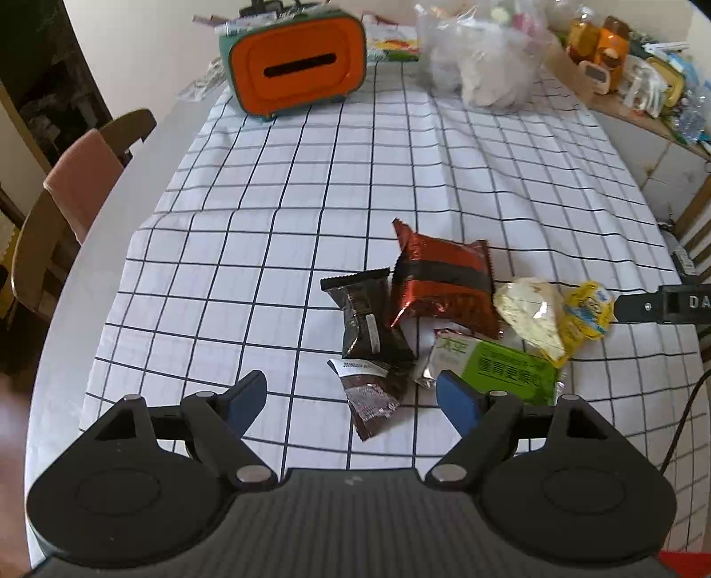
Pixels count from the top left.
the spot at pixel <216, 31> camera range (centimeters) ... 32
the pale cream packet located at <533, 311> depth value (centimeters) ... 21
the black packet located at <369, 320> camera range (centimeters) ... 24
